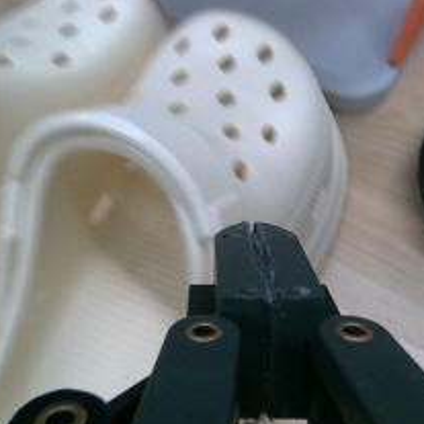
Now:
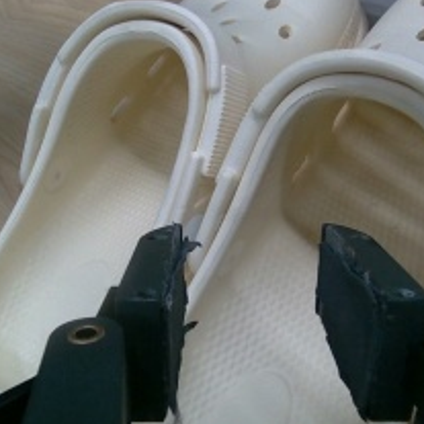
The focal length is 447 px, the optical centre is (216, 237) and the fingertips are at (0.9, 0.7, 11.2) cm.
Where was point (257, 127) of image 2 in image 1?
[19, 189]
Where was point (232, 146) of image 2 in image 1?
[7, 207]
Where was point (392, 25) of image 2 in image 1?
[152, 72]
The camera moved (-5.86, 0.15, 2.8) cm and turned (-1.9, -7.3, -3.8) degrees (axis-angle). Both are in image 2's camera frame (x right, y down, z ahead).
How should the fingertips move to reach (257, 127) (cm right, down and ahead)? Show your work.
Same point in image 1: (19, 189)
Lens distortion: small
With the camera's turn undone = (19, 189) rotated by (1.9, 7.3, 3.8) degrees = (87, 166)
Disparity in x = 87 - 257 = -170 px
Pixels from centre = 87 - 216 = -129 px
Depth = (focal length * move right - pixels from centre * move ahead) / disparity = (447 * (-5.86) - (-129) * 2.8) / (-170) = (-2619.42 - (-361.2)) / (-170) = -2258.22 / (-170) = 13.3 cm
Right of the camera = (x - centre x) * depth / focal length = (257 - 216) * 13.3 / 447 = 1.2 cm
Down from the camera = (y - centre y) * depth / focal length = (127 - 237) * 13.3 / 447 = -3.3 cm
From the fingertips = (right, down, depth) - fingertips = (1.2, -3.3, 13.3) - (0.9, 0.7, 11.2) = (0.3, -4.0, 2.1) cm
Is that point where the fingertips would close? no
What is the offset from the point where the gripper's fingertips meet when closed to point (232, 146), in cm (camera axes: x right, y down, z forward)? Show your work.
Same point in image 1: (7, 207)
Lens distortion: small
With the camera's turn undone = (7, 207) rotated by (1.9, 7.3, 3.8) degrees = (75, 183)
Disparity in x = 75 - 232 = -157 px
Pixels from centre = 75 - 216 = -141 px
Depth = (focal length * move right - pixels from centre * move ahead) / disparity = (447 * (-5.86) - (-141) * 2.8) / (-157) = (-2619.42 - (-394.8)) / (-157) = -2224.62 / (-157) = 14.2 cm
Right of the camera = (x - centre x) * depth / focal length = (232 - 216) * 14.2 / 447 = 0.5 cm
Down from the camera = (y - centre y) * depth / focal length = (146 - 237) * 14.2 / 447 = -2.9 cm
From the fingertips = (right, down, depth) - fingertips = (0.5, -2.9, 14.2) - (0.9, 0.7, 11.2) = (-0.4, -3.6, 3.0) cm
Is that point where the fingertips would close? no
